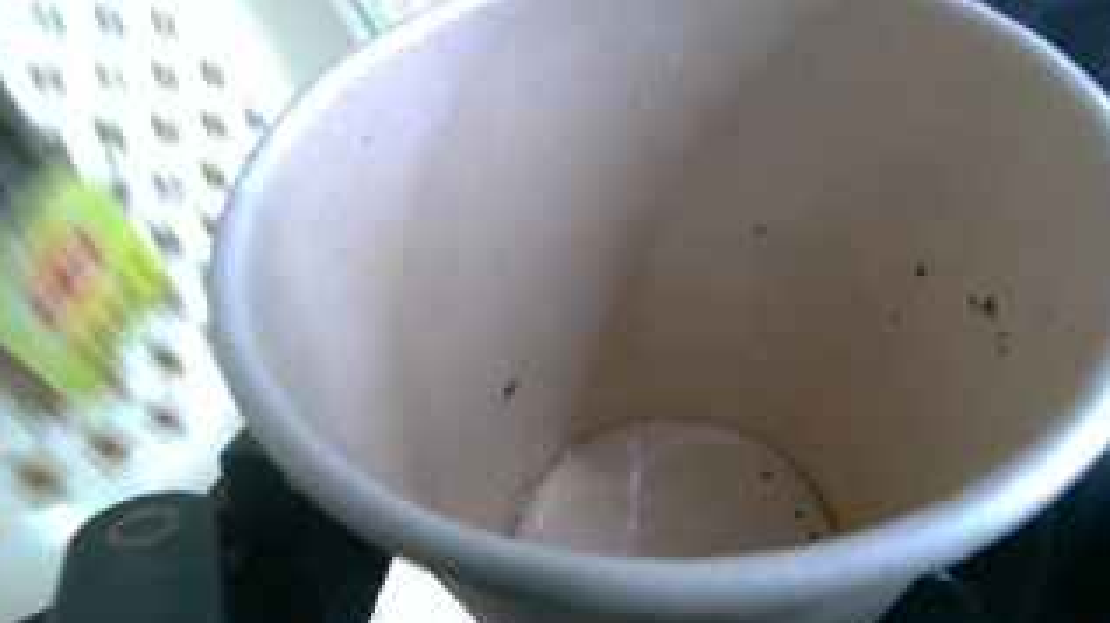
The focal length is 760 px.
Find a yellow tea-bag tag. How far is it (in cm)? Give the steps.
Position in the image: (61, 267)
Edge pixels: (3, 344), (127, 221)
Span in the image = sqrt((127 - 3)^2 + (344 - 221)^2) = 175 px
Physical span: about 2.9 cm
Depth = focal length * physical span / span in the image = 760 * 2.9 / 175 = 12.6 cm
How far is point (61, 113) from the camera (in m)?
0.132
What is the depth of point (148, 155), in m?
0.144
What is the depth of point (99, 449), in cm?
12.6
